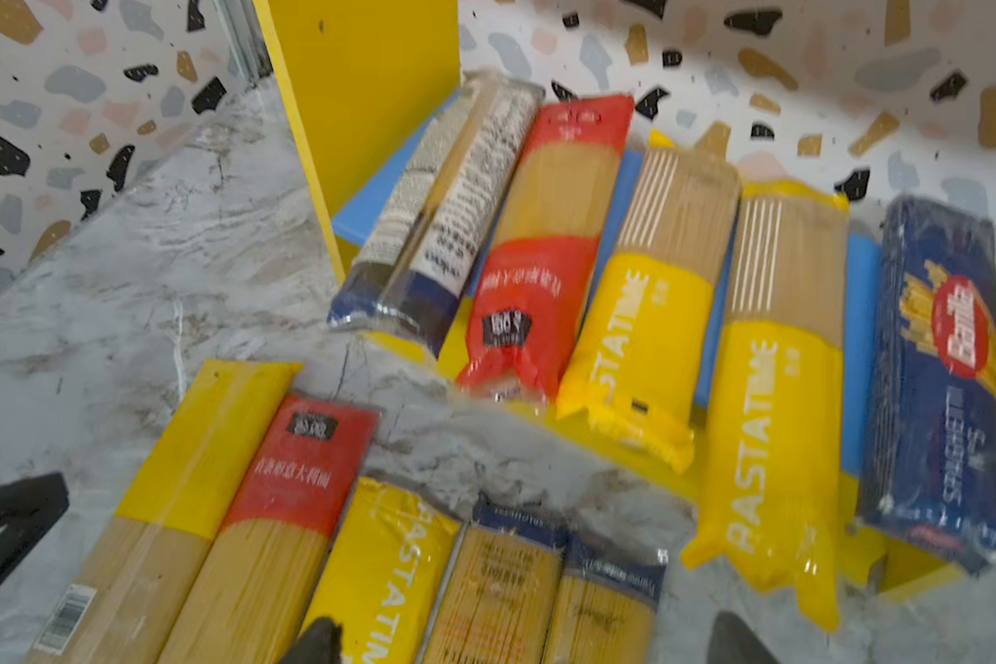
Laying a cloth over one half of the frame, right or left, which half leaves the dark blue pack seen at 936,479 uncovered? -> Left
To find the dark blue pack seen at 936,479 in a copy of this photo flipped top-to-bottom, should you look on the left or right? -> Right
